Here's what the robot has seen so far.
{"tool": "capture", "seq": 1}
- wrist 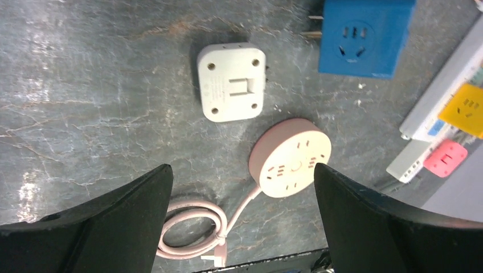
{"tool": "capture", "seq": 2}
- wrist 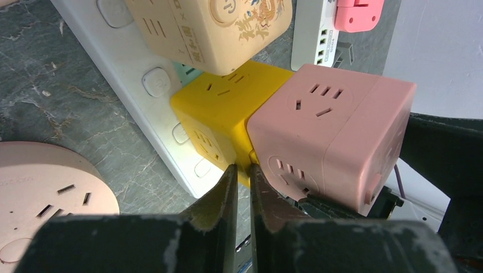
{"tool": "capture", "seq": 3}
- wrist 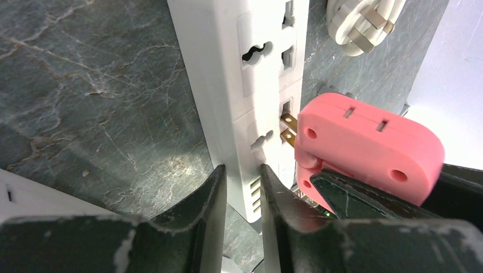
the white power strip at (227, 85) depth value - 9.5 centimeters
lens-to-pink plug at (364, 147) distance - 8.9 centimeters
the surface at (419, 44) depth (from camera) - 35.1 centimeters
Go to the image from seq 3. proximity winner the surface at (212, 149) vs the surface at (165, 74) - the surface at (165, 74)
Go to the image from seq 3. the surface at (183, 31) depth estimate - 9.7 centimeters
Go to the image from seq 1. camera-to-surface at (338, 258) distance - 11.1 centimeters
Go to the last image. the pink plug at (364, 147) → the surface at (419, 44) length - 36.1 centimeters
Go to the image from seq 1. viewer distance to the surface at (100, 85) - 18.1 centimeters
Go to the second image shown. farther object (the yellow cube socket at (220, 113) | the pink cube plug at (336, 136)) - the yellow cube socket
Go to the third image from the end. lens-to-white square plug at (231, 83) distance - 20.3 centimeters
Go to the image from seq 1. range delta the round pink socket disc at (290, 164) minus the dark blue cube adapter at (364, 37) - 10.4 centimeters
